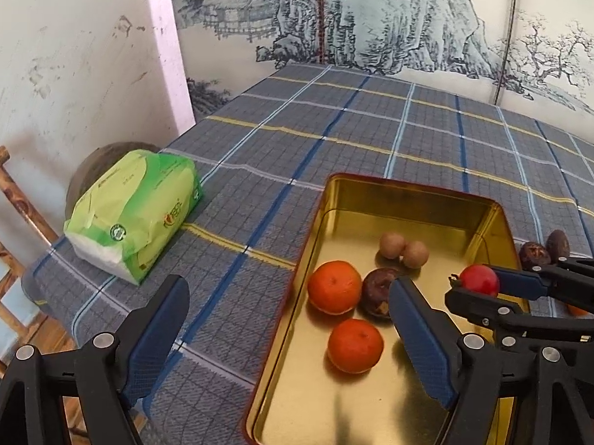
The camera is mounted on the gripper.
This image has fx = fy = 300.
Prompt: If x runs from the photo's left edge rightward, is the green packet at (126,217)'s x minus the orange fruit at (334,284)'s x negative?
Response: yes

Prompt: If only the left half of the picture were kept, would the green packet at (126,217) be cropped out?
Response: no

